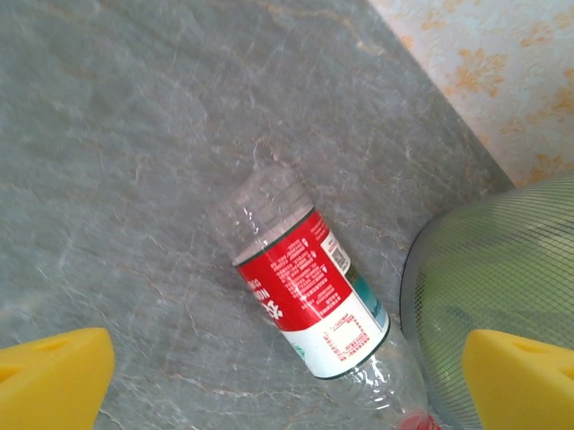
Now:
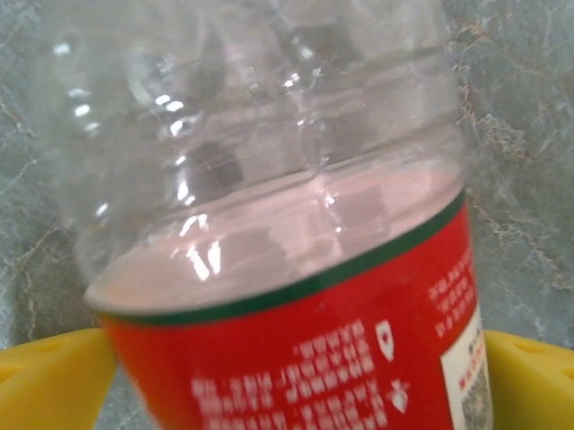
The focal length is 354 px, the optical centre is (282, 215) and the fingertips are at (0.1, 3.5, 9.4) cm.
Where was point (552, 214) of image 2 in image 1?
[361, 210]
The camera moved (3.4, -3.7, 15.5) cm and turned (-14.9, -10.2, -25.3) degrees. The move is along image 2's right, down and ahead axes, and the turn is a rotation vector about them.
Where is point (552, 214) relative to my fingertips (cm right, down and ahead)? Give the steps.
Same point in image 1: (361, 210)
Lens distortion: small
With the camera's turn undone = (361, 210) rotated by (14.9, 10.2, 25.3) degrees = (447, 168)
Shift in x = 447 - 552 = -105 px
Pixels from centre = 447 - 282 = 165 px
Depth = (focal length * move right - pixels from centre * move ahead) / shift = (354 * 3.4 - 165 * 15.5) / (-105) = (1203.6 - 2557.5) / (-105) = -1353.9 / (-105) = 12.9 cm
Right of the camera = (x - centre x) * depth / focal length = (552 - 282) * 12.9 / 354 = 9.8 cm
Down from the camera = (y - centre y) * depth / focal length = (214 - 215) * 12.9 / 354 = 0.0 cm
From the fingertips = (right, down, depth) - fingertips = (9.8, 0.0, 12.9) - (0.1, 3.5, 9.4) = (9.7, -3.5, 3.5) cm
Would closing now pinch that exact spot? no
